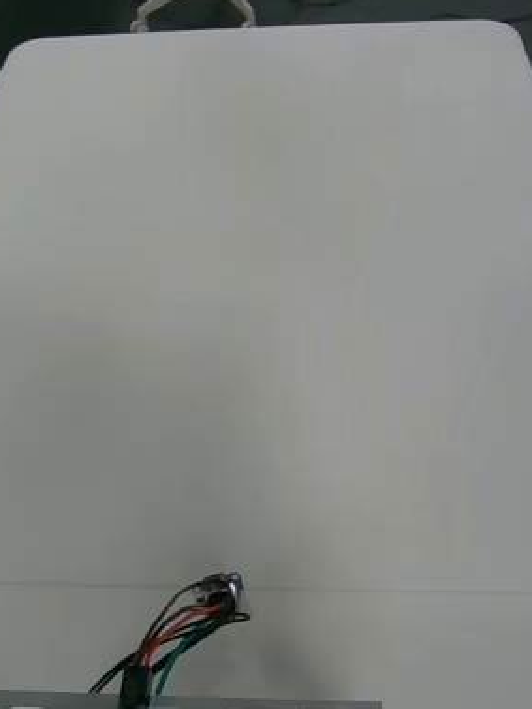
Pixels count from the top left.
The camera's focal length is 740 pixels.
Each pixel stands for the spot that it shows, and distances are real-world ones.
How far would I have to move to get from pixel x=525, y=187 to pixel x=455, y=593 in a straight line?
50.2 cm
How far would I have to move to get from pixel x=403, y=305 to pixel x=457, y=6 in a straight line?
243.2 cm
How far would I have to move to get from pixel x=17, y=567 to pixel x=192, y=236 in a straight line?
40.7 cm
